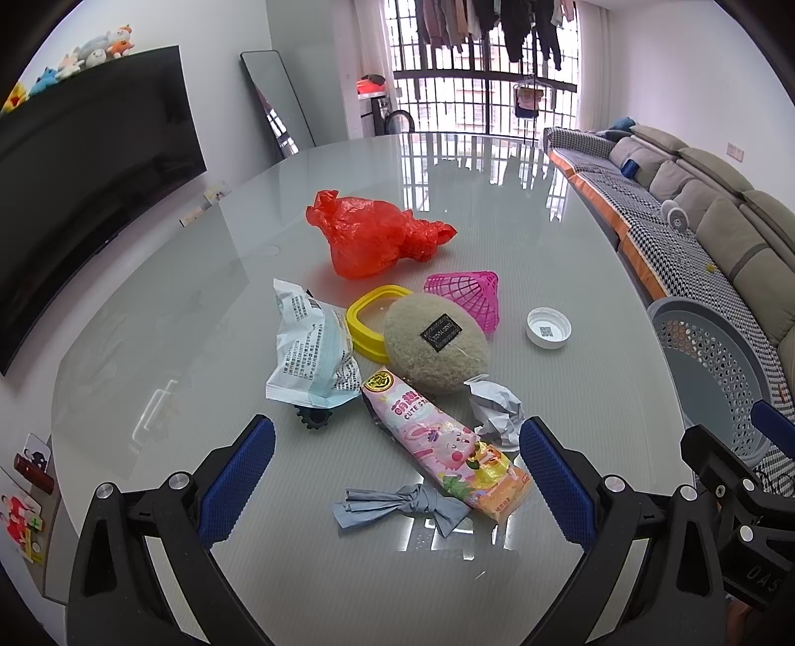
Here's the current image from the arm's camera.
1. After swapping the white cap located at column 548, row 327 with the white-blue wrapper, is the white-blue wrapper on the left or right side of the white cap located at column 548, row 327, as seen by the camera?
Right.
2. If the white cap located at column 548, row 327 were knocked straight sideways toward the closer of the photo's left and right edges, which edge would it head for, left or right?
Right.
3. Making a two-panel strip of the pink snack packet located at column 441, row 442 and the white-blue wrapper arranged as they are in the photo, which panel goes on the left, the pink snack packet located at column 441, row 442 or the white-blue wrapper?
The white-blue wrapper.
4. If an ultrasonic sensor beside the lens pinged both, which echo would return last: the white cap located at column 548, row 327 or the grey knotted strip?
The white cap.
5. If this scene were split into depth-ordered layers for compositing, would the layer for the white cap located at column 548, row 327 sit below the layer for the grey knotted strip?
Yes.
